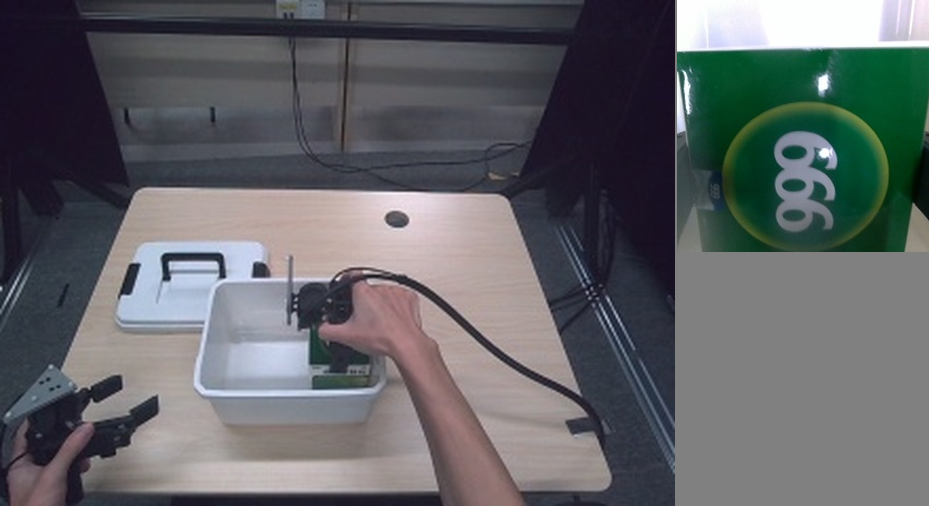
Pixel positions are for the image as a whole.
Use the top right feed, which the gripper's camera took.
how far past the glossy green box at pixel (804,160) is point (694,25), depth-wise
1: 13 cm
2: 7 cm
3: 2 cm
4: 3 cm
2
Camera distance of point (878,194)?
1: 3 cm
2: 12 cm
3: 8 cm
4: 5 cm
3
Guess how far point (746,158) is from the lens.
1: 5 cm
2: 7 cm
2
Let me know the depth of point (695,144).
1: 4 cm
2: 7 cm
2
